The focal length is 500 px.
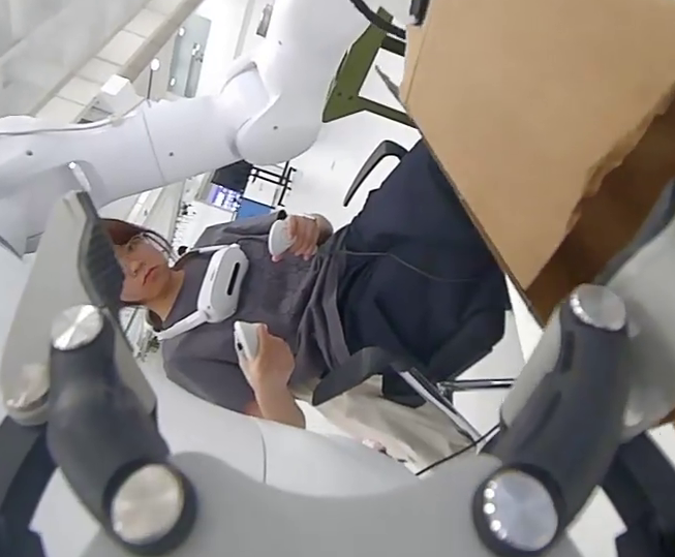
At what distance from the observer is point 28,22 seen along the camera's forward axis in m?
4.84

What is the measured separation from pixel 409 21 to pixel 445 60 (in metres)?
0.03

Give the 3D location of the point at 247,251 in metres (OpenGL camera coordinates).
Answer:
(-0.207, 0.063, -1.106)

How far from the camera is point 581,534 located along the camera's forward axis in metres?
0.37

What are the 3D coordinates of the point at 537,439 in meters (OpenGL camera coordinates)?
(0.027, -0.022, -0.072)

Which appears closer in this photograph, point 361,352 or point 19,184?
point 19,184

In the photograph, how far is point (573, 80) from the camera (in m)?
0.10

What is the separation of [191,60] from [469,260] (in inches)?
248.28

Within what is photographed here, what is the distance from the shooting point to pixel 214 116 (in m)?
0.51

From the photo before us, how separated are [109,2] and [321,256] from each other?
6345 millimetres

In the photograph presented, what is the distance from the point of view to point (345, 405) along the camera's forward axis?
1.08 meters

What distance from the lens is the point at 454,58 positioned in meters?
0.13

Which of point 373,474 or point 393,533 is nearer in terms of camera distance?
point 393,533

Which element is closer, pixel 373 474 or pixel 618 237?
pixel 618 237

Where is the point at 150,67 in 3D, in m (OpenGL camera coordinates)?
(-2.456, 2.664, -5.889)

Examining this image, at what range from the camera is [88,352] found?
0.08 m

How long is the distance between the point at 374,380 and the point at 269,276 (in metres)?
0.31

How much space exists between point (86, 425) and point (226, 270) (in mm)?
1005

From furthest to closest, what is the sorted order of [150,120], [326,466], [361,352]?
[361,352]
[150,120]
[326,466]

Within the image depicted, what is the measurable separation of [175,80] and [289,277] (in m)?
5.94

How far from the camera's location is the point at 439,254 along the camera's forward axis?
821 mm

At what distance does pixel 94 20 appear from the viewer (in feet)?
18.05

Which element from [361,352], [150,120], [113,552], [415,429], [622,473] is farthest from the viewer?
[415,429]
